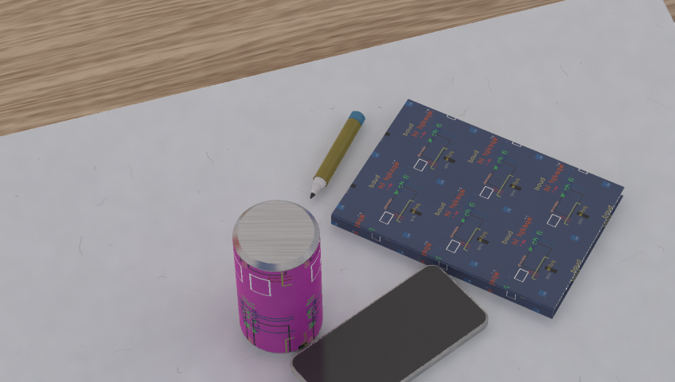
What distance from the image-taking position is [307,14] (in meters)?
3.102

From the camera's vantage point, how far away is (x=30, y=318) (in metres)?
1.876

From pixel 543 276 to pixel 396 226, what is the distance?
0.127 m

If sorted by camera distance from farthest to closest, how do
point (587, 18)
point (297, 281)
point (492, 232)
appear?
point (587, 18)
point (492, 232)
point (297, 281)

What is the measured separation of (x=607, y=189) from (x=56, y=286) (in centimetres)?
45.5

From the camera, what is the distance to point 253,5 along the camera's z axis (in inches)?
122.55

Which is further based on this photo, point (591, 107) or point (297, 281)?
point (591, 107)

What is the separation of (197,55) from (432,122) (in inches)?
44.44

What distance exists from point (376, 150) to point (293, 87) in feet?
0.348

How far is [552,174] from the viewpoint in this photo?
76.30 inches

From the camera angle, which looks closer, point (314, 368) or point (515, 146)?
point (314, 368)

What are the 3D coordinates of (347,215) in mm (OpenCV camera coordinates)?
(8, 20, 1916)

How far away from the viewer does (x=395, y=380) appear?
182.8 cm

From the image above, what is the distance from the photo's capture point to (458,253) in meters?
1.892

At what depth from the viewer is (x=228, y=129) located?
6.519ft

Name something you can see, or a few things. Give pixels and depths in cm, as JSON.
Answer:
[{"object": "phone", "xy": [396, 333], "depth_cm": 185.3}, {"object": "can", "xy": [278, 275], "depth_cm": 176.2}]

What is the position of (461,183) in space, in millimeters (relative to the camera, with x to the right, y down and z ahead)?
(101, -6, 1934)

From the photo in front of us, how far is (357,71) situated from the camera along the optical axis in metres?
2.023
